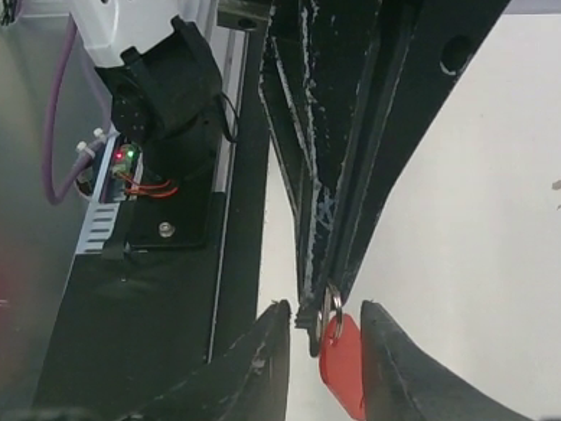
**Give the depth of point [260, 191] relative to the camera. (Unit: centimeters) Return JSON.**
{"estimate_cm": 54.3}

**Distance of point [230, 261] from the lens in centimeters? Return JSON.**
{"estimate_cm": 49.7}

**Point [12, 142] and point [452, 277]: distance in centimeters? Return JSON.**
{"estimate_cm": 46.4}

